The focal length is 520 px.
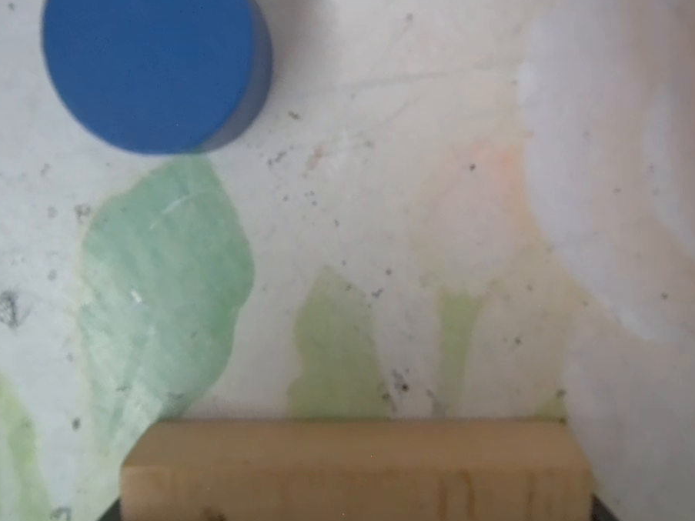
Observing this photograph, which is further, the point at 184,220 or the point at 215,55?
the point at 184,220

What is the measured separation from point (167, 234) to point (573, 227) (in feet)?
0.234

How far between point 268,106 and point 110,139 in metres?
0.026

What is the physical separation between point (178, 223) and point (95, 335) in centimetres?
2.5

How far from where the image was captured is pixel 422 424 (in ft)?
0.312

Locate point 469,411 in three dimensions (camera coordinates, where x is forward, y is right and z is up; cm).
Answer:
(9.7, 2.3, -2.6)

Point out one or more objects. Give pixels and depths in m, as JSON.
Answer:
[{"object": "tan plank", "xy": [355, 506], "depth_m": 0.083}, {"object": "upright dark blue cylinder", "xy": [152, 33], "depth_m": 0.071}]

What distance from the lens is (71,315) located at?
0.095 meters

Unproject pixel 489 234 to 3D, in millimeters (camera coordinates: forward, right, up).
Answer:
(91, 25, 4)

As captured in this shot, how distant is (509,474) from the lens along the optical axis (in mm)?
82

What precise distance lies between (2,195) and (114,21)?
0.040m

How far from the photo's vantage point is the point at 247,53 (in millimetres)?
71

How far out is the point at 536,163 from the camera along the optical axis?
0.289ft

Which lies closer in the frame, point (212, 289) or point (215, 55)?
point (215, 55)

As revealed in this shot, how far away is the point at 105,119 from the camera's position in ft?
0.241

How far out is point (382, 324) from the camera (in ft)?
0.309

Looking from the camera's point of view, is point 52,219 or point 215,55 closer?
point 215,55

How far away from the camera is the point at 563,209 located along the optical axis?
3.52 inches
